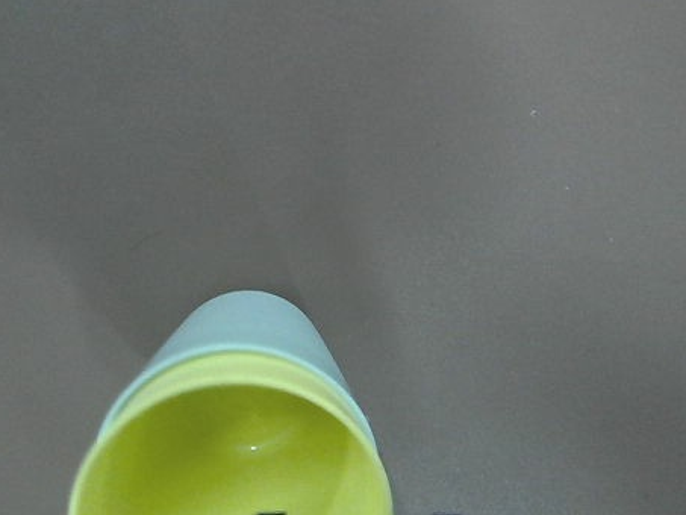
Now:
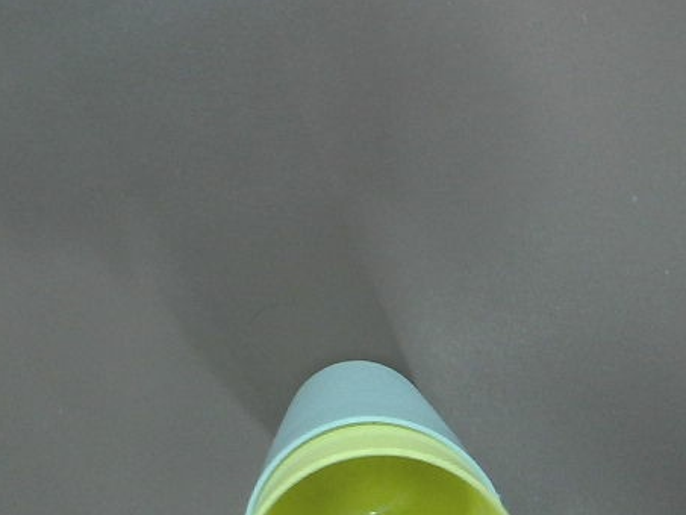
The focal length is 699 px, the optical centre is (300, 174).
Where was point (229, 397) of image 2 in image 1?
[112, 332]
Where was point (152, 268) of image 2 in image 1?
[23, 193]
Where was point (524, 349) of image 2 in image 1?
[429, 276]
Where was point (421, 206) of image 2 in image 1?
[318, 123]
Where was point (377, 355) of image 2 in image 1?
[272, 284]
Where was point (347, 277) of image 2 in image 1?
[239, 201]
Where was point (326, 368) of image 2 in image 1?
[215, 298]
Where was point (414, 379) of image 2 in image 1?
[312, 309]
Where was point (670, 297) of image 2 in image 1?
[582, 219]
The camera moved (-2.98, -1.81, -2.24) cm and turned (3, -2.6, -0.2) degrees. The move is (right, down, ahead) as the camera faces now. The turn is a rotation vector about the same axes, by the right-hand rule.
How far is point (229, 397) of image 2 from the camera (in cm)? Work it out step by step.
Match in image 1: (112, 332)
Lens distortion: small
With the camera's turn undone = (112, 332) rotated by (-3, 2.6, 0.2) degrees = (143, 368)
Parallax in x = 143 - 229 = -86 px
Pixels from centre = 143 - 300 = -157 px
Depth = (focal length * move right - pixels from centre * move ahead) / parallax = (699 * (-2.98) - (-157) * (-2.24)) / (-86) = (-2083.02 - 351.68) / (-86) = -2434.7 / (-86) = 28.3 cm
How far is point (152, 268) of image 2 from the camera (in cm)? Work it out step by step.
Match in image 1: (23, 193)
Lens distortion: small
With the camera's turn undone = (23, 193) rotated by (-3, 2.6, 0.2) degrees = (58, 228)
Parallax in x = 58 - 152 = -94 px
Pixels from centre = 58 - 300 = -242 px
Depth = (focal length * move right - pixels from centre * move ahead) / parallax = (699 * (-2.98) - (-242) * (-2.24)) / (-94) = (-2083.02 - 542.08) / (-94) = -2625.1 / (-94) = 27.9 cm
